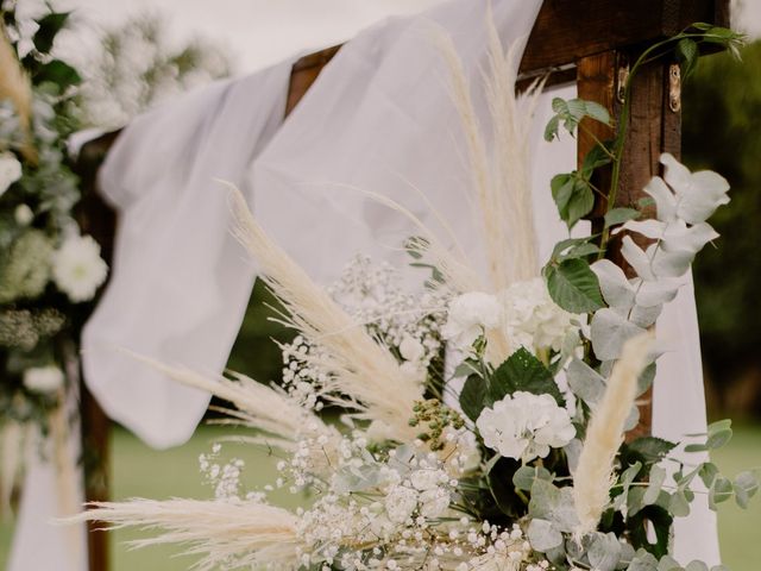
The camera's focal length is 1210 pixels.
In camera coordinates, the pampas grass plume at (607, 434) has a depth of one hundred forty-five centimetres.
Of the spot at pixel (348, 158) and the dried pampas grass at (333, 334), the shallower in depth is the dried pampas grass at (333, 334).
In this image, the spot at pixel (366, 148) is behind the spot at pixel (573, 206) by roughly forty-one centimetres.
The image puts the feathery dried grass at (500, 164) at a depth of one hundred eighty-six centimetres.
